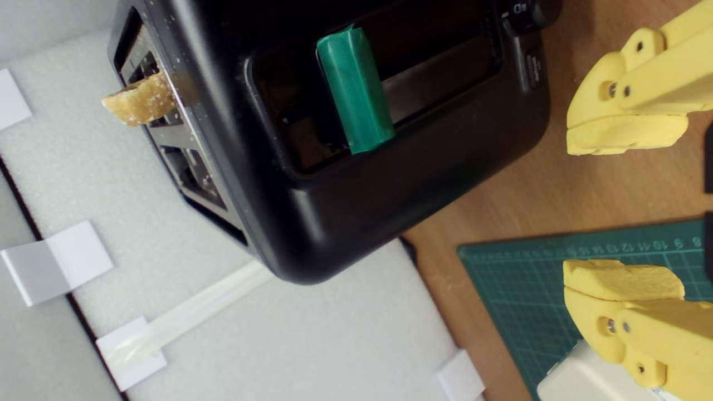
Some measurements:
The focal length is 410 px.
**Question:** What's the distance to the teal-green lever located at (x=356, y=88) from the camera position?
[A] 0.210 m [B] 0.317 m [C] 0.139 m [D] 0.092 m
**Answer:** A

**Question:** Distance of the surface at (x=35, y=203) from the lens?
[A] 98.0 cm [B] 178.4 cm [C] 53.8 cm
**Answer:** C

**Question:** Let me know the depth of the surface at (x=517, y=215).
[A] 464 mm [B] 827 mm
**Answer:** A

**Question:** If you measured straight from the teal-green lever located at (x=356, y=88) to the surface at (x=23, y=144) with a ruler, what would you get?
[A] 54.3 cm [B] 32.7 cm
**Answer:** A

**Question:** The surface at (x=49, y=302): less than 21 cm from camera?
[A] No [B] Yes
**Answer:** A

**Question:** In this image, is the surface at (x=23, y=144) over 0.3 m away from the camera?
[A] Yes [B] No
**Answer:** A

